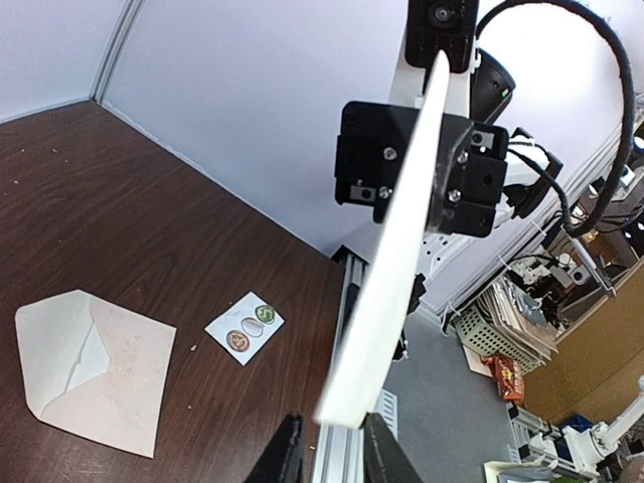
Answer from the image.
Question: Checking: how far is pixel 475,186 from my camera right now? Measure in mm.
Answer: 181

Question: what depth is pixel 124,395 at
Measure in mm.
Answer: 270

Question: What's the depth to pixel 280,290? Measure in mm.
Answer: 541

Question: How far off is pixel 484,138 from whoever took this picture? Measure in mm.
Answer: 176

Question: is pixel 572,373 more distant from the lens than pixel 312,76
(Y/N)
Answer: Y

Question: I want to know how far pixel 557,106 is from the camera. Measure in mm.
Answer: 544

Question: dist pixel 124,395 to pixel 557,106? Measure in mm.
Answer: 844

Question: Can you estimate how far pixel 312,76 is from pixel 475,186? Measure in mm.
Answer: 520

